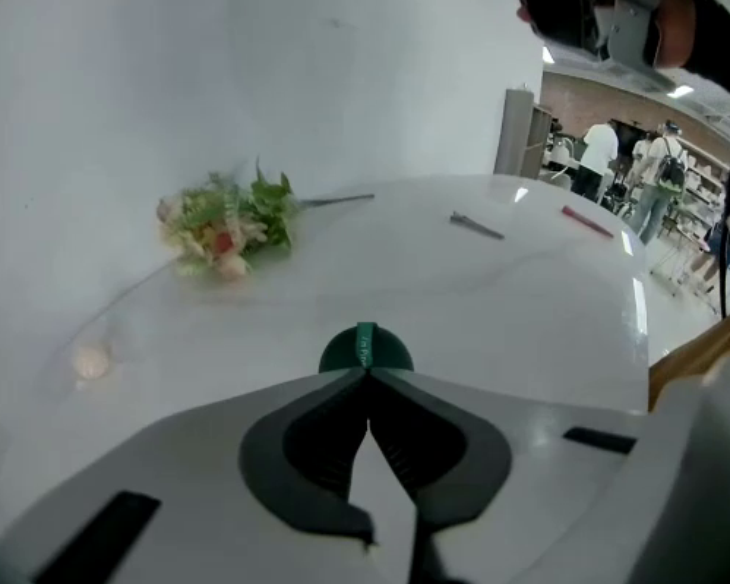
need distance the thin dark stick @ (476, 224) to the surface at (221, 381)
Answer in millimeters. 365 millimeters
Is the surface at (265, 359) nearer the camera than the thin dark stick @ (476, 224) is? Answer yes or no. yes
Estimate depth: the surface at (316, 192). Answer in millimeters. 380 millimeters
